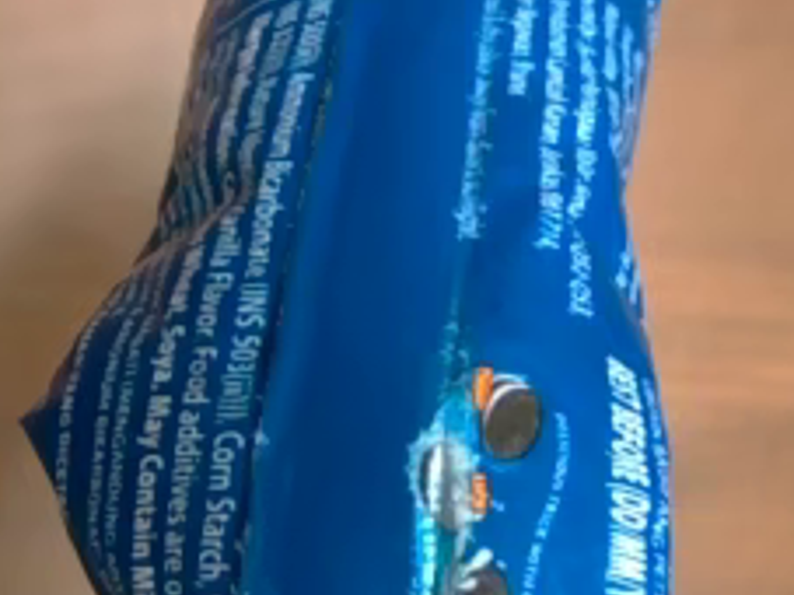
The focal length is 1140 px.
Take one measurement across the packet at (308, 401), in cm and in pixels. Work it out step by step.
Real span ≈ 4.7 cm
Opposite edges: (47, 398), (659, 407)
Span in the image = √((659 − 47)² + (407 − 398)²) = 612 px
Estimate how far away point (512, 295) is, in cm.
7.8
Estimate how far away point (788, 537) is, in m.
0.42
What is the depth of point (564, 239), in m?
0.08
